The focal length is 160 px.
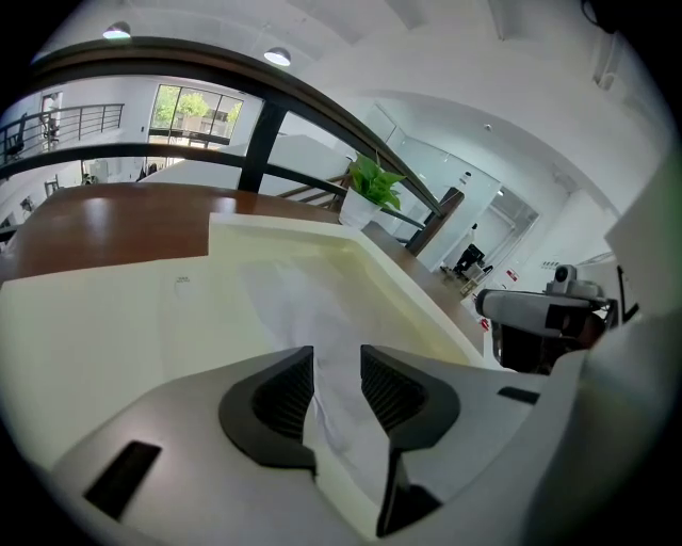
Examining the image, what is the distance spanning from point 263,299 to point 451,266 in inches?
198.81

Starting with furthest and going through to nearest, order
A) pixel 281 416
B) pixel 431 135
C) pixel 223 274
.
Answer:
pixel 431 135 > pixel 223 274 > pixel 281 416

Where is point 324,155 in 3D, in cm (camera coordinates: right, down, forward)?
(-20.3, -149.5, 181.0)

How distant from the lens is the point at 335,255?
26.1 centimetres

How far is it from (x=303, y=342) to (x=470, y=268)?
223.93 inches

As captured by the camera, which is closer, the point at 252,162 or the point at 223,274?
the point at 223,274

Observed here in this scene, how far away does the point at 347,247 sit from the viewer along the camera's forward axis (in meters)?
0.245

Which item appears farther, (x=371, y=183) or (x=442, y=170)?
(x=442, y=170)

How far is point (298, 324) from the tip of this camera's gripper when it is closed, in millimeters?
70

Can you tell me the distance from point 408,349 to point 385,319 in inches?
1.94

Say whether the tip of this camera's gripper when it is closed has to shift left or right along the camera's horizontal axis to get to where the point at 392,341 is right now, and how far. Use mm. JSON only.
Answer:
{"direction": "right", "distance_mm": 57}

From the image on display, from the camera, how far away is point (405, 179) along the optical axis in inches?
26.58

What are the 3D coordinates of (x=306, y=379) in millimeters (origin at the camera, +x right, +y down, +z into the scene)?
(-21, 68, 90)

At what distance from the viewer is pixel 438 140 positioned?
2596 millimetres

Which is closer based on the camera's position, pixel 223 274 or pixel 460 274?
pixel 223 274

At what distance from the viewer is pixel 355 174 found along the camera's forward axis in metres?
0.354

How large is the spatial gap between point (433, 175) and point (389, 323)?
3973 millimetres

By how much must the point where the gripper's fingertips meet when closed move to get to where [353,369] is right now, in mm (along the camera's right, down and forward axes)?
(5, 44, 34)

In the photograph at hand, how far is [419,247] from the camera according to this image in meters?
1.503

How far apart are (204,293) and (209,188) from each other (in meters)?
0.274

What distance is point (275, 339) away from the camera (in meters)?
0.136

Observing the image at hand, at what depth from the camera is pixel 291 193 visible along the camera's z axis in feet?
5.938

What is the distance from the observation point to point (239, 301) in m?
0.143

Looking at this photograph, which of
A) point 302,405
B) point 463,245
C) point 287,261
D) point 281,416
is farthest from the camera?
point 463,245

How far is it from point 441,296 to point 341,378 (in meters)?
0.415

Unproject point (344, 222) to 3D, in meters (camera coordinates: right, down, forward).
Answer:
(0.012, -0.135, 0.434)

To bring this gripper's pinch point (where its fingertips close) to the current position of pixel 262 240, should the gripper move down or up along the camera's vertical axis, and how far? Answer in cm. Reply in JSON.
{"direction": "up", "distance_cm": 9.0}
